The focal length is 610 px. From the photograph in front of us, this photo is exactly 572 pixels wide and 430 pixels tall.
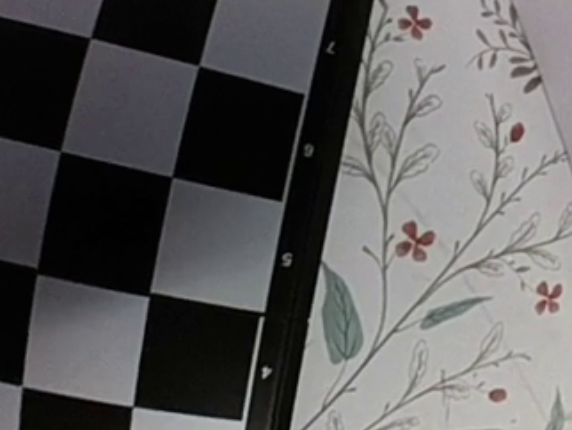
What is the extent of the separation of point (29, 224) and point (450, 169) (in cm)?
13.6

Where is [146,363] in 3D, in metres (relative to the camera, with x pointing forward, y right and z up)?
(0.162, -0.039, -0.041)

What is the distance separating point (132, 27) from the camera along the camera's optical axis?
159 millimetres

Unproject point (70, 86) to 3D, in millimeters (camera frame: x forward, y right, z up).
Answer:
(156, -59, 34)

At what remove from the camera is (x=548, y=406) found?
21.6cm

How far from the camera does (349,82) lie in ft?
0.576

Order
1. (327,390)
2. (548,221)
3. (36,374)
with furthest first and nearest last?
(548,221) → (327,390) → (36,374)

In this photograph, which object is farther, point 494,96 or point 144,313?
point 494,96

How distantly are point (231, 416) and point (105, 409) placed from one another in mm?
36

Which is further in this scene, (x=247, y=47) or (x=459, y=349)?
(x=459, y=349)

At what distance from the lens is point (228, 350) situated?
6.62 inches

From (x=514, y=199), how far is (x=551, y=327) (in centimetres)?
5.4

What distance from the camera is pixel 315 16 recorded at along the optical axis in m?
0.172

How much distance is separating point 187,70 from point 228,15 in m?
0.020

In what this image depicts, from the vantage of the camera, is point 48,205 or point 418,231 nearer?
point 48,205

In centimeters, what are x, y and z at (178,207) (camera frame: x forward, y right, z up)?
(16.4, -2.9, 0.2)

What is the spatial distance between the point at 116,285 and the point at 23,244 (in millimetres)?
28

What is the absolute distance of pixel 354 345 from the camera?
0.640 feet

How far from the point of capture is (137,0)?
15.9 cm

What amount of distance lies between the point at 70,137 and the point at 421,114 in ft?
0.374

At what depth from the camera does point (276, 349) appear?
0.172 metres

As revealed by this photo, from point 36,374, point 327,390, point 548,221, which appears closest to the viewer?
point 36,374

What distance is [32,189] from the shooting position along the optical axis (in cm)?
15.4
